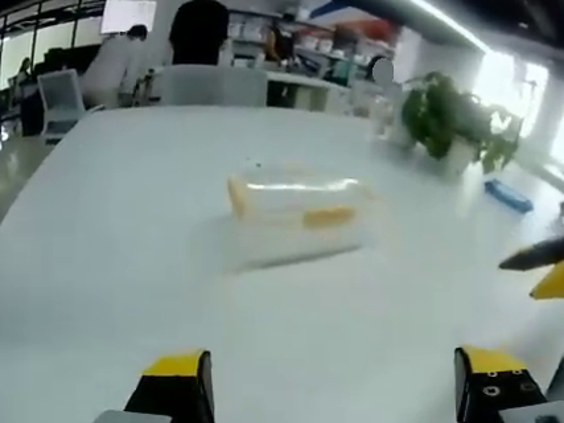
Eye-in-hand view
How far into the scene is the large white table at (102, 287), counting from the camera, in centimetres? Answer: 24.4cm.
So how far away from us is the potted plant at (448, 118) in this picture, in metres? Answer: 0.641m.
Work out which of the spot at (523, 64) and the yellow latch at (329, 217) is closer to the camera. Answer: The yellow latch at (329, 217).
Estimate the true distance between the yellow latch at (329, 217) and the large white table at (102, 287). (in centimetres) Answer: 26.1cm.
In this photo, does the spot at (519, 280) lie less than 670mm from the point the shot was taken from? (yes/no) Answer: Yes.
